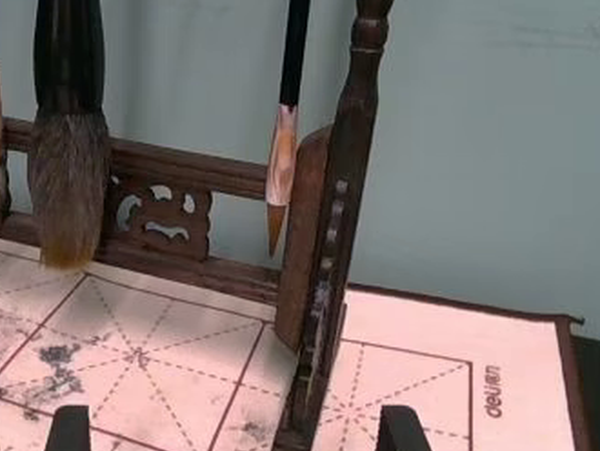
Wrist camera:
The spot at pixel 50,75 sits 24.0 cm from the camera.
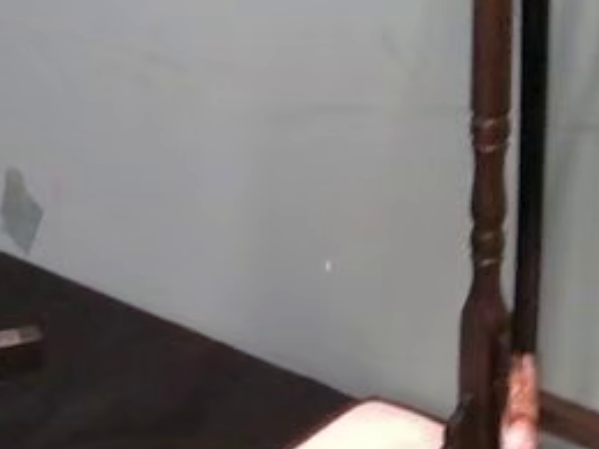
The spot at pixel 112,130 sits 62.4 cm from the camera.
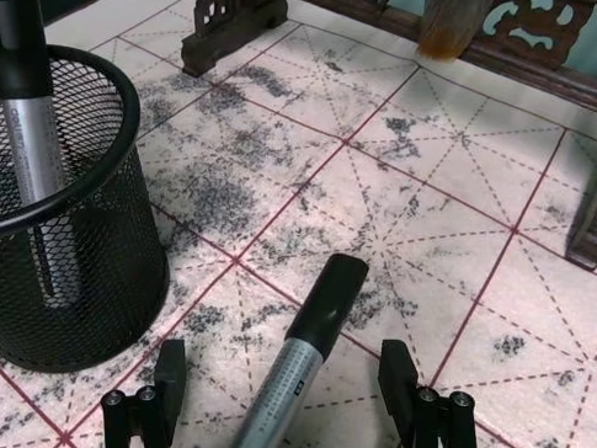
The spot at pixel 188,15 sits 36.5 cm from the camera.
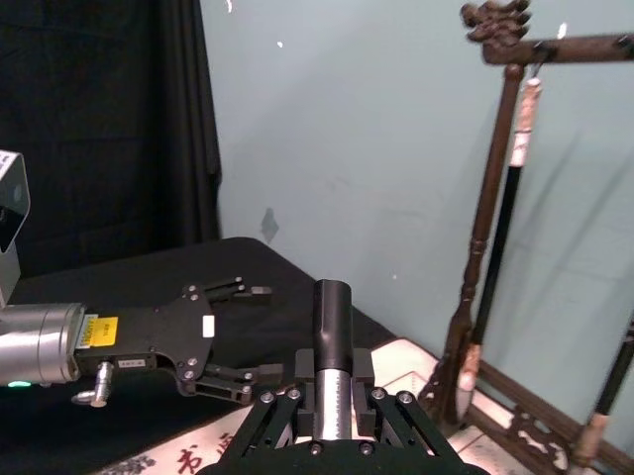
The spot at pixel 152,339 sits 28.8 cm from the camera.
